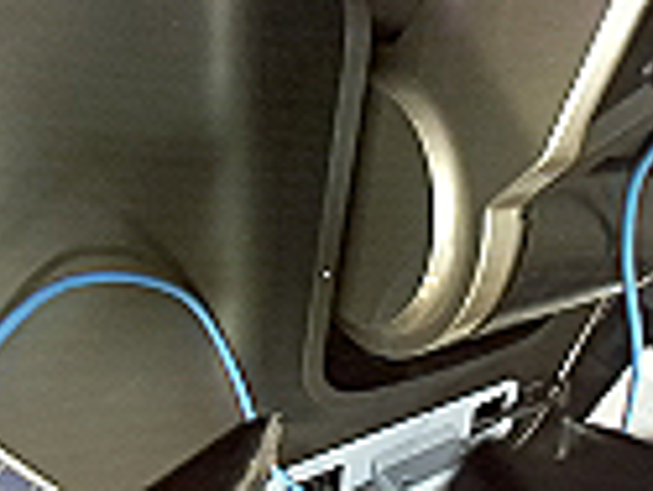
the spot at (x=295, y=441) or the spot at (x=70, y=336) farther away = The spot at (x=295, y=441).
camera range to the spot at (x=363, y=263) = 0.199 m.
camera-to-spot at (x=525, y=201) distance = 0.156 m.
